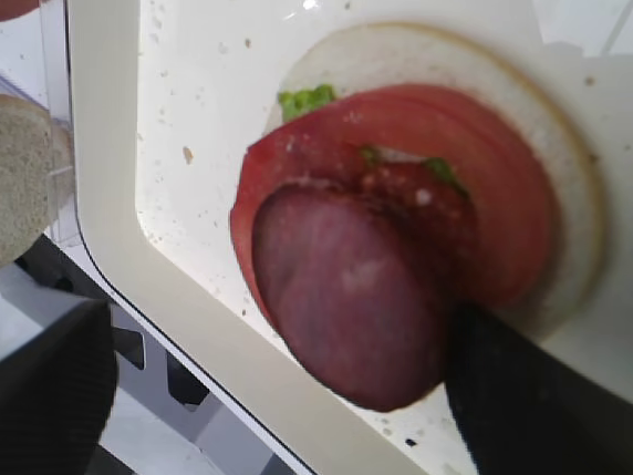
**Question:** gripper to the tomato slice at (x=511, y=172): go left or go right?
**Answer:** right

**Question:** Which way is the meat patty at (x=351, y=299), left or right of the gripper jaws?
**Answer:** right

